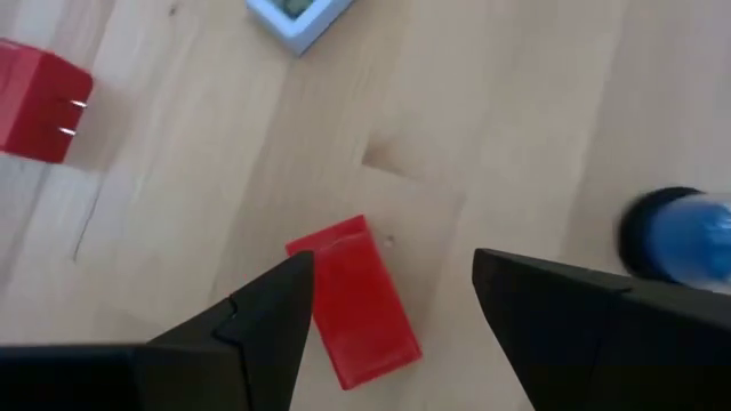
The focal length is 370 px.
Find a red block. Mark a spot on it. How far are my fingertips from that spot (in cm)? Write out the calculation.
Where the fingertips would meet: at (400, 267), depth ≈ 10.9 cm
Red block: at (356, 299), depth ≈ 14.4 cm
Ahead = object depth - fingertip depth = 14.4 - 10.9 = 3.5 cm
Right of the fingertips ≈ -1.4 cm
Down from the fingertips ≈ 1.9 cm
Distance = √(ahead² + right² + down²) = √(3.5² + (-1.4)² + 1.9²) = 4.2 cm
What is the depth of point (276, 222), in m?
0.167
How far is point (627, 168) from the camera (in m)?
0.162
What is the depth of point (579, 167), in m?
0.163
